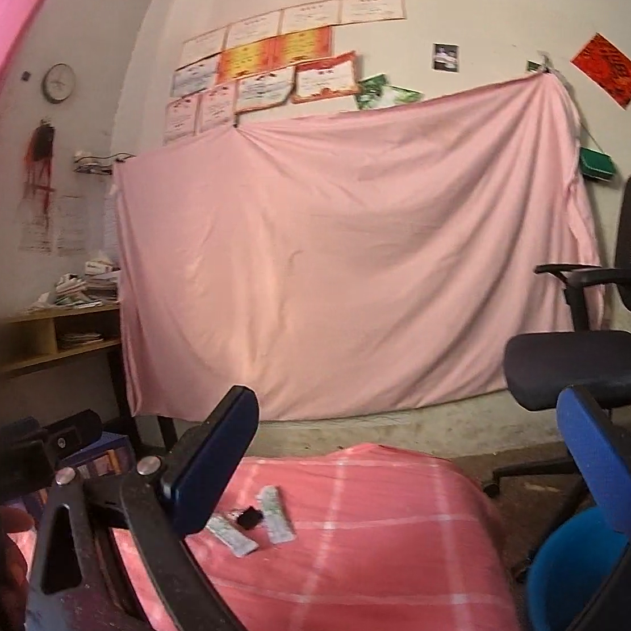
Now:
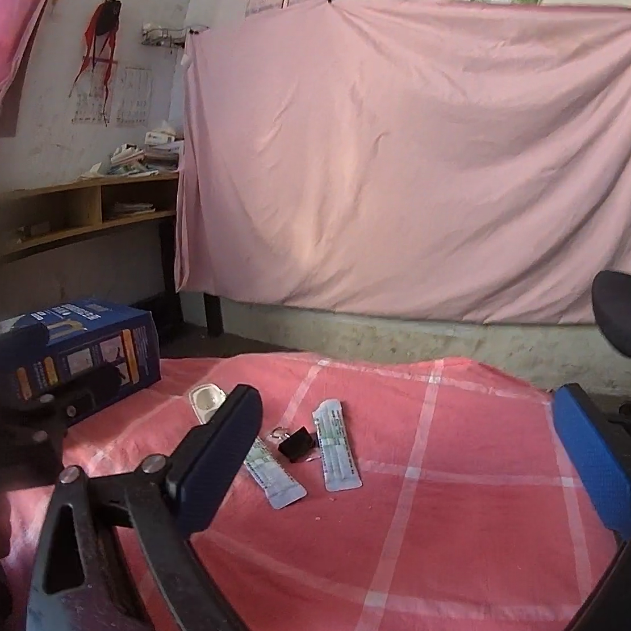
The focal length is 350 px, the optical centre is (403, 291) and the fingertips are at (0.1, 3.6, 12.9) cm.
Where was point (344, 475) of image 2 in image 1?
[283, 533]
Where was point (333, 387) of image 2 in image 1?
[269, 477]
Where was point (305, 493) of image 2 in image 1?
[257, 545]
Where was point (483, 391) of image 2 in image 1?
[381, 464]
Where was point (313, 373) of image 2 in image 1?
[254, 470]
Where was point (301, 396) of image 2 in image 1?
[248, 486]
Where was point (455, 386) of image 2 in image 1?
[358, 465]
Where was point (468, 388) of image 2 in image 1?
[369, 464]
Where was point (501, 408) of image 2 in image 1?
[396, 474]
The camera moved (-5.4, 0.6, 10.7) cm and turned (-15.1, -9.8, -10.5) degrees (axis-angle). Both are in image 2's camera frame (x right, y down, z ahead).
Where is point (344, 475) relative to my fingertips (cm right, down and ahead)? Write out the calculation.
Match in image 1: (283, 533)
Lens distortion: too large to triangulate
Depth by eye ≈ 19.7 cm
Right of the camera ≈ -3.7 cm
Down from the camera ≈ 11.7 cm
Offset = (right, down, depth) - fingertips = (-3.7, 11.7, 19.7) - (0.1, 3.6, 12.9) = (-3.8, 8.1, 6.8) cm
Between the fingers? no
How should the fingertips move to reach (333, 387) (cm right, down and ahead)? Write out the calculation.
Match in image 1: (269, 477)
Lens distortion: too large to triangulate
Depth by eye ≈ 28.2 cm
Right of the camera ≈ -6.0 cm
Down from the camera ≈ 8.1 cm
Offset = (right, down, depth) - fingertips = (-6.0, 8.1, 28.2) - (0.1, 3.6, 12.9) = (-6.1, 4.5, 15.3) cm
Between the fingers? no
